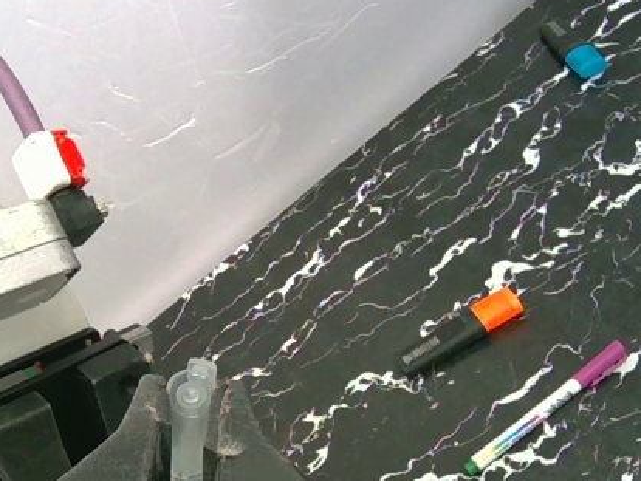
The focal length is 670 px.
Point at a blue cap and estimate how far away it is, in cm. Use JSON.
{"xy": [586, 61], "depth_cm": 64.8}
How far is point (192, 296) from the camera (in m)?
0.740
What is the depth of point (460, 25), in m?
0.766
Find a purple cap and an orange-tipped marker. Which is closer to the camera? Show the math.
Purple cap: pixel (607, 361), depth ≈ 47.2 cm
Orange-tipped marker: pixel (494, 311), depth ≈ 53.3 cm
Comparison: 47.2 < 53.3
Closer: purple cap
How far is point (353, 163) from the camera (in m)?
0.742
